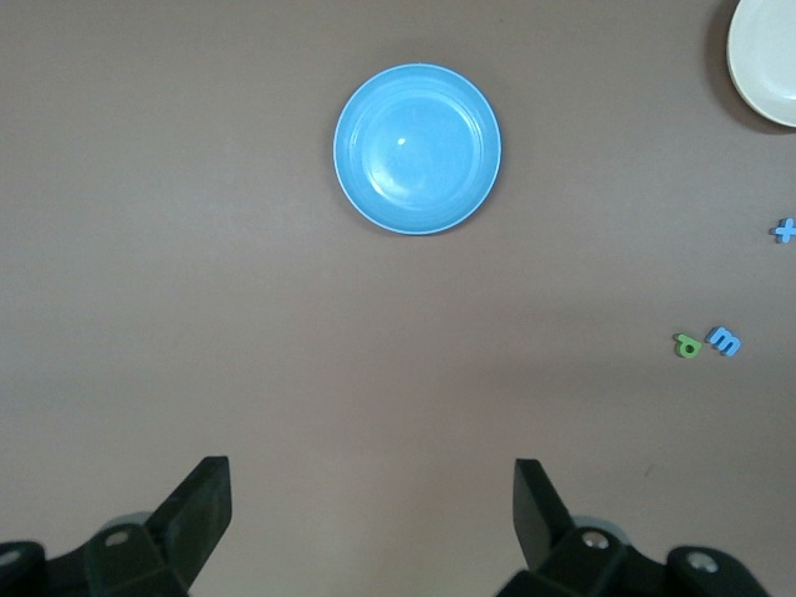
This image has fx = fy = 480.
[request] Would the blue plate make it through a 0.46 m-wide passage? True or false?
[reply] true
